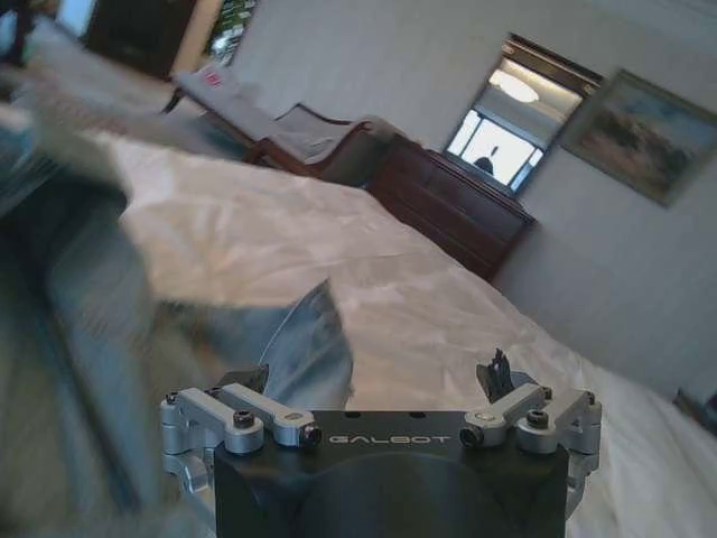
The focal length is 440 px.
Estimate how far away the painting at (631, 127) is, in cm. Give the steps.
True span ≈ 80.2 cm
Edges: (589, 103), (700, 166)
Span in the image = sqrt((700 - 589)^2 + (166 - 103)^2) = 128 px
Distance from the camera = focal length * true span / span in the image = 440 * 80.2 / 128 = 275.7 cm
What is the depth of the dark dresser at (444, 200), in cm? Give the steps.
True span ≈ 110.7 cm
Edges: (384, 158), (512, 249)
Span in the image = sqrt((512 - 384)^2 + (249 - 158)^2) = 157 px
Distance from the camera = focal length * true span / span in the image = 440 * 110.7 / 157 = 310.2 cm
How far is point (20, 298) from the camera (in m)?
0.358
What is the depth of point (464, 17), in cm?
330.1
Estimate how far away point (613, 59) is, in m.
2.926
